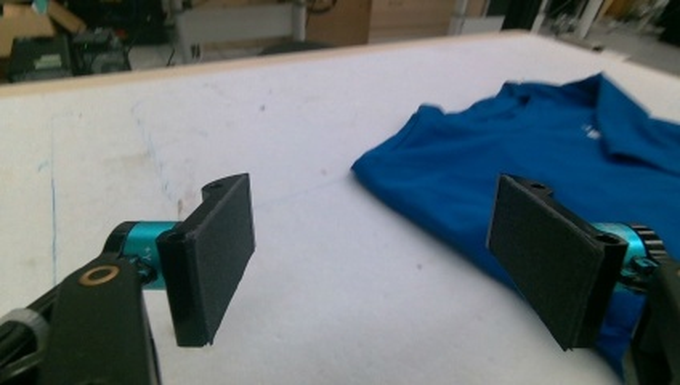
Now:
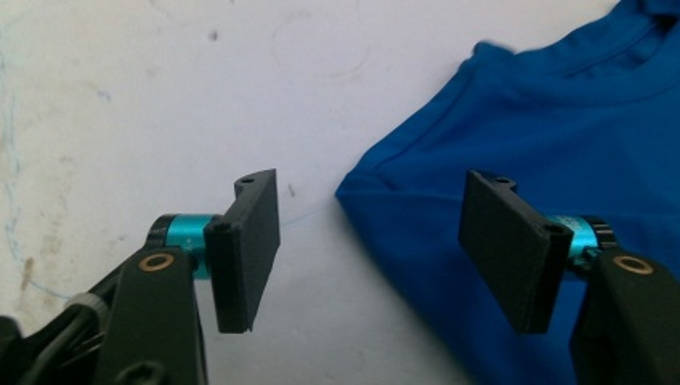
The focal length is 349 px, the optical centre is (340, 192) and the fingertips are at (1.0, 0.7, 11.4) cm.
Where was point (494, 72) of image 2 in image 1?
[431, 117]
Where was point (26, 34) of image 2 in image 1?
[148, 107]
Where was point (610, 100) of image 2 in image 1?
[499, 132]
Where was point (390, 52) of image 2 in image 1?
[369, 113]
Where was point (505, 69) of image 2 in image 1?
[438, 116]
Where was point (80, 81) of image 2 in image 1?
[187, 127]
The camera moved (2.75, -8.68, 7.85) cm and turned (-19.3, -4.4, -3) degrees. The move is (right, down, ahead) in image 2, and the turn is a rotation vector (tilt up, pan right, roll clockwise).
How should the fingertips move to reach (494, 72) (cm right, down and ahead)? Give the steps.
Match in image 1: (431, 117)
Lens distortion: small
Without the rotation = (431, 117) rotated by (19.3, 4.4, 3) degrees = (484, -18)
Disparity in y = -18 - 72 = -90 px
Pixels from centre = -18 - 192 = -210 px
Depth = (focal length · move down - pixels from centre · move ahead) / disparity = (349 · (-8.68) - (-210) · 7.85) / (-90) = (-3029.32 - (-1648.5)) / (-90) = -1380.82 / (-90) = 15.3 cm
Right of the camera = (x - centre x) · depth / focal length = (494 - 340) · 15.3 / 349 = 6.8 cm
Down from the camera = (y - centre y) · depth / focal length = (72 - 192) · 15.3 / 349 = -5.3 cm
Offset = (right, down, depth) - fingertips = (6.8, -5.3, 15.3) - (1.0, 0.7, 11.4) = (5.8, -6.0, 3.9) cm
Between the fingers? no
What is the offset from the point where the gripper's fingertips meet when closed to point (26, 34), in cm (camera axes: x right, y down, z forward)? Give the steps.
Match in image 1: (148, 107)
Lens distortion: small
Without the rotation = (148, 107) rotated by (19.3, 4.4, 3) degrees = (163, -39)
Disparity in x = 163 - 26 = 137 px
Pixels from centre = 163 - 340 = -177 px
Depth = (focal length · move right - pixels from centre · move ahead) / disparity = (349 · 2.75 - (-177) · 7.85) / 137 = (959.75 - (-1389.45)) / 137 = 2349.2 / 137 = 17.1 cm
Right of the camera ≈ -15.5 cm
Down from the camera ≈ -7.9 cm
Offset = (right, down, depth) - fingertips = (-15.5, -7.9, 17.1) - (1.0, 0.7, 11.4) = (-16.5, -8.6, 5.7) cm
Between the fingers? no
